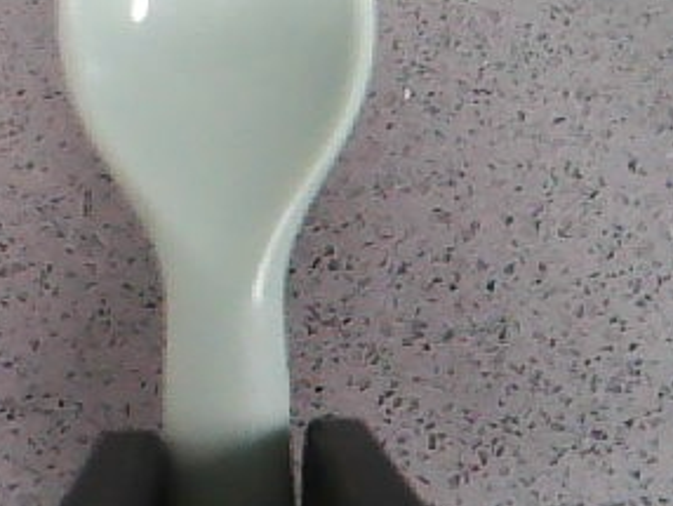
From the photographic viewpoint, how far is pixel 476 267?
0.285 m

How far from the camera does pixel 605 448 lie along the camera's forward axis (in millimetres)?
270

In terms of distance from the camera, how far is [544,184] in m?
0.292

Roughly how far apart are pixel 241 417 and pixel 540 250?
0.185 meters

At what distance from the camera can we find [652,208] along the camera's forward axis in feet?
0.948

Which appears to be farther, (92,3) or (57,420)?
(57,420)

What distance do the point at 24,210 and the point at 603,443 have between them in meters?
0.151

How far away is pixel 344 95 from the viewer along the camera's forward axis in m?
0.120

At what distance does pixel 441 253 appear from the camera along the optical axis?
28.6 centimetres

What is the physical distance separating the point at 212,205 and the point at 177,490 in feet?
0.095

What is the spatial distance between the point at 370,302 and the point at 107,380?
6.6 centimetres

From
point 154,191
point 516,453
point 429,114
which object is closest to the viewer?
point 154,191

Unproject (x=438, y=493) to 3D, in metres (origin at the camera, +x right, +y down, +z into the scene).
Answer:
(0.023, 0.054, 0.267)

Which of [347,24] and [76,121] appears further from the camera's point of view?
[76,121]

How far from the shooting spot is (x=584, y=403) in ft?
0.896

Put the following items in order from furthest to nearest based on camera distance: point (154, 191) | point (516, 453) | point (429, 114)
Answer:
point (429, 114) → point (516, 453) → point (154, 191)

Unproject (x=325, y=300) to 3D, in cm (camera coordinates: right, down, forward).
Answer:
(-0.3, 1.2, 28.3)

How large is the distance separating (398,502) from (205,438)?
2.1cm

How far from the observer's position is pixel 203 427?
11.1 centimetres

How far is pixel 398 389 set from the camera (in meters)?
0.275

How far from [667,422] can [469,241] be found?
60 mm

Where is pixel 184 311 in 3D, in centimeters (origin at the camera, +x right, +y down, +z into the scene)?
(-1.5, 0.6, 11.6)

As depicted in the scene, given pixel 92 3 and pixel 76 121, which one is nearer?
pixel 92 3
